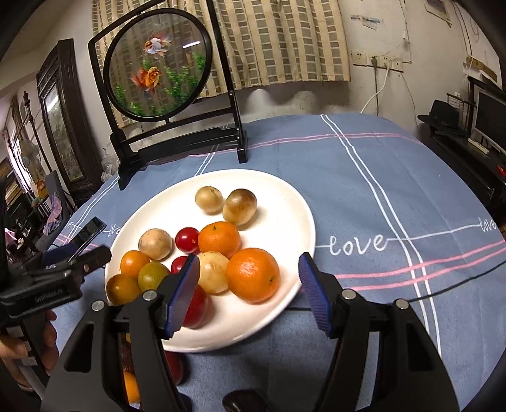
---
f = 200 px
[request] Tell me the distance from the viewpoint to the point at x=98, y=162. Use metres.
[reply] 1.183
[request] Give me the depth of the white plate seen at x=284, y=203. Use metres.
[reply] 0.228
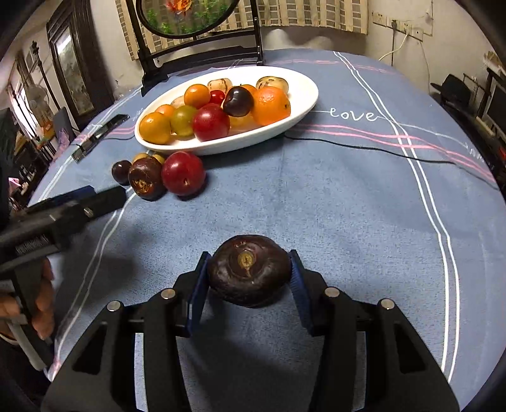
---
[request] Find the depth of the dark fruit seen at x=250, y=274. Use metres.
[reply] 0.099
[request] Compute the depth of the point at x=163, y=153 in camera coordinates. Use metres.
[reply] 0.185
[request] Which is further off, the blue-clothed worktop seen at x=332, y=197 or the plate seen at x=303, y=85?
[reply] plate
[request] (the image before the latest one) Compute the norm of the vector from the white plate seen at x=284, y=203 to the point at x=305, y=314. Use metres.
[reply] 0.128
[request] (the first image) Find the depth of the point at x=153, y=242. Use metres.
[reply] 0.204
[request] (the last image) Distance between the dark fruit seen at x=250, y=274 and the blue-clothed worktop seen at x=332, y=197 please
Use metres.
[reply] 0.090
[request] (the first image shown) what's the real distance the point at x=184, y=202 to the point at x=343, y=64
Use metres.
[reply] 0.900
